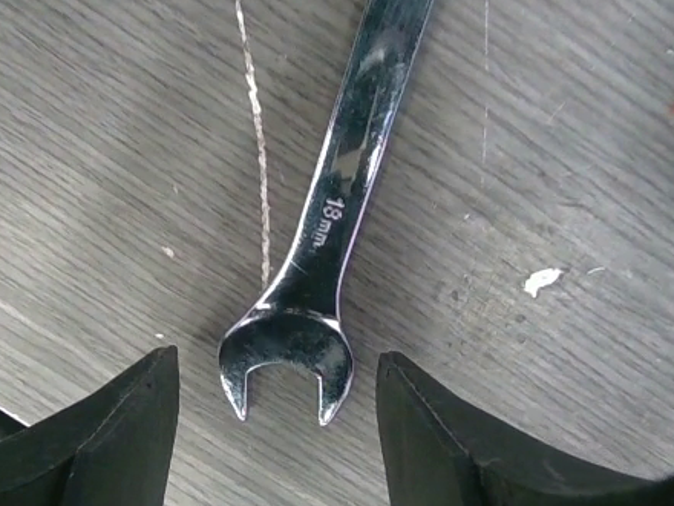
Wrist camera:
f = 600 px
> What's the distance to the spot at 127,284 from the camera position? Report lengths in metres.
Looks like 0.152m.
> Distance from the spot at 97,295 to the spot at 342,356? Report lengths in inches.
About 2.6in apart.
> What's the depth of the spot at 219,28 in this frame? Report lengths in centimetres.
Looks like 13.9cm.
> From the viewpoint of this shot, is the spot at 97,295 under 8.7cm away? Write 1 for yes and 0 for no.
0
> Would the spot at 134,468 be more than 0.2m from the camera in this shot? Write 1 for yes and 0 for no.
0
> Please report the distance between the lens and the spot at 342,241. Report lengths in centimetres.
Its depth is about 14.7cm.
